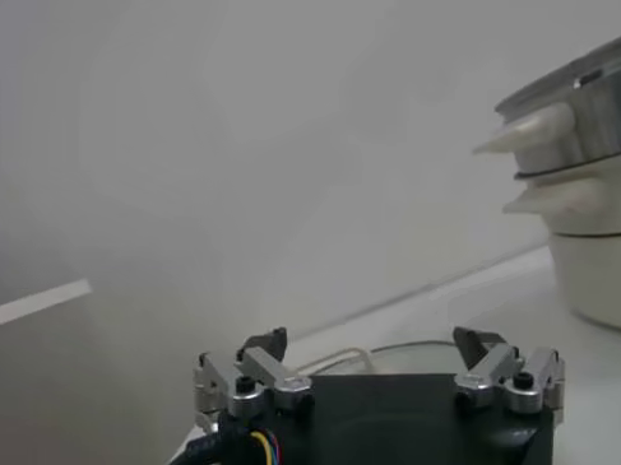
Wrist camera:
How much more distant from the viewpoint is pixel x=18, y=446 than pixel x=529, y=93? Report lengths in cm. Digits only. 48.9
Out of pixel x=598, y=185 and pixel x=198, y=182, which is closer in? pixel x=598, y=185
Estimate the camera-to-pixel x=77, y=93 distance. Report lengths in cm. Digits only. 73.0
